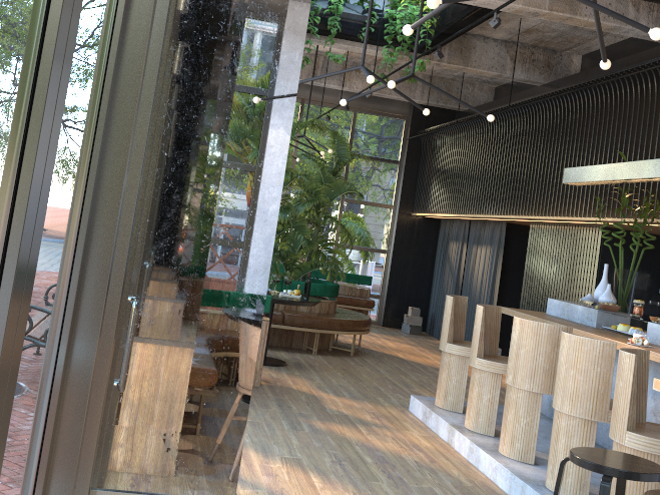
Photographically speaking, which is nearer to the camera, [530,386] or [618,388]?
[618,388]

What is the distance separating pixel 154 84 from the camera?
231 cm

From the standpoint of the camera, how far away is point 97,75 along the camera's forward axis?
4.60 ft

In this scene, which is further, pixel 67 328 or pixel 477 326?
pixel 477 326

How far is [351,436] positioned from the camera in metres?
7.00

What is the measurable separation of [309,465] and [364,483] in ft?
1.38

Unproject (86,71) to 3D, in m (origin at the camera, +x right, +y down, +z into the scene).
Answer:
(-0.34, -0.25, 1.25)

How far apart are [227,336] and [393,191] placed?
13.8 meters

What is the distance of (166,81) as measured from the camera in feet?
7.82

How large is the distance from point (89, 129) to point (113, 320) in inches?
39.0

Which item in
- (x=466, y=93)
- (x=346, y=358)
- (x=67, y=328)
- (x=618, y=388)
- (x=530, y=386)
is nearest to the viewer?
(x=67, y=328)

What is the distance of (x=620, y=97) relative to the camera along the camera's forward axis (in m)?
8.85

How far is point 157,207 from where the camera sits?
2394mm

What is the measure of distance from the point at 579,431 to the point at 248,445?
2220 mm

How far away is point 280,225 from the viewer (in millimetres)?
12064

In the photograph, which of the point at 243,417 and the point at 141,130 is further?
the point at 243,417

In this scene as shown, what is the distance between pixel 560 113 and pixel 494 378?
171 inches

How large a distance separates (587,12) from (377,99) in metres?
7.44

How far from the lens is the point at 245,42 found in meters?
2.42

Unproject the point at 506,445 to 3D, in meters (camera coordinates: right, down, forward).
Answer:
(1.24, 1.38, 6.40)

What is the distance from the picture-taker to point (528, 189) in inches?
431

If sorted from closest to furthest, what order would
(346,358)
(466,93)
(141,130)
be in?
1. (141,130)
2. (346,358)
3. (466,93)

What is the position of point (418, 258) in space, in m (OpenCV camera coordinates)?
(1.58, 0.18, 15.98)
